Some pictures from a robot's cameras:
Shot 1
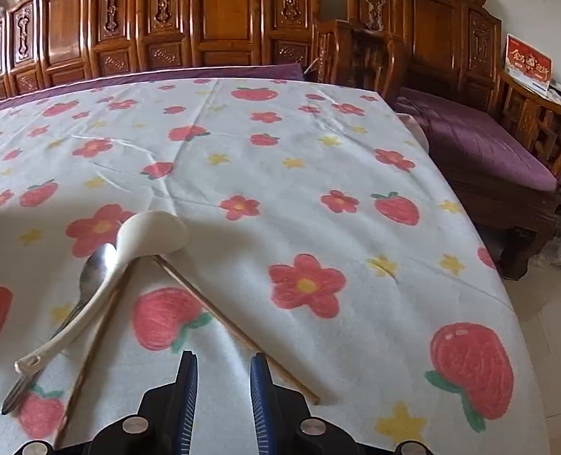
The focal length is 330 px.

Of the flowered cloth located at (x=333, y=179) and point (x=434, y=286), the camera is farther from the flowered cloth located at (x=333, y=179).
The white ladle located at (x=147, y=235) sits 22.1 cm from the camera.
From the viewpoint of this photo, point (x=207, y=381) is 16.7 cm away.
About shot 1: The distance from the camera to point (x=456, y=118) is 91.1 cm.
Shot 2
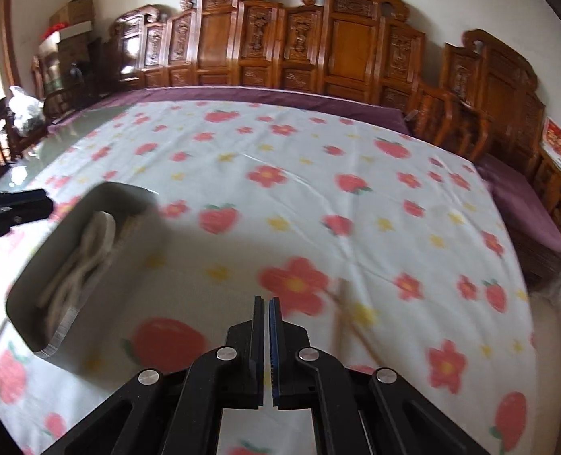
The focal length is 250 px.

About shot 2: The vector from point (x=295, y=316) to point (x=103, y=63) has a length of 216.4 cm.
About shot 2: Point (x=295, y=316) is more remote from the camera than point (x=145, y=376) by 15.3 cm.
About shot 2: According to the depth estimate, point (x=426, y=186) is 37.4 cm from the camera.
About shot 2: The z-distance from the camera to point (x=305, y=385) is 6.5 cm.
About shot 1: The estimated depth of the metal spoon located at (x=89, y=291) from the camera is 20.1 cm.
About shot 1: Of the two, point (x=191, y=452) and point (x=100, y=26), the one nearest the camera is point (x=191, y=452).
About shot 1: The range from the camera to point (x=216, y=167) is 34.1 cm.
